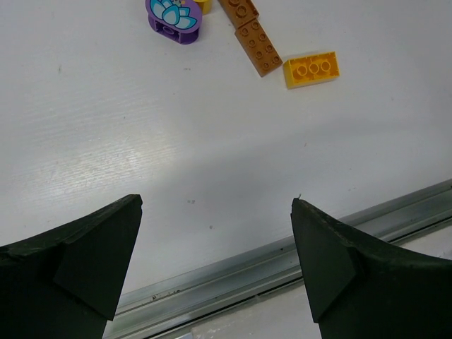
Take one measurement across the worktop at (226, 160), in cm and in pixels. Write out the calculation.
Physical span ≈ 30.0 cm
Endpoints: (226, 16), (226, 257)
Apparent span = 257 - 16 = 241 px
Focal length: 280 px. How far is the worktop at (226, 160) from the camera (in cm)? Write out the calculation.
Depth = focal length × physical span / apparent span = 280 × 30.0 / 241 = 34.9 cm
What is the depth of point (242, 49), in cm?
34.5
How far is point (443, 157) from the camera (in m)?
0.403
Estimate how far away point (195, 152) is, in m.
0.338
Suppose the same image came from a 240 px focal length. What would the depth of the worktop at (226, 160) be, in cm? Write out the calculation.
Depth = focal length × physical span / apparent span = 240 × 30.0 / 241 = 29.9 cm
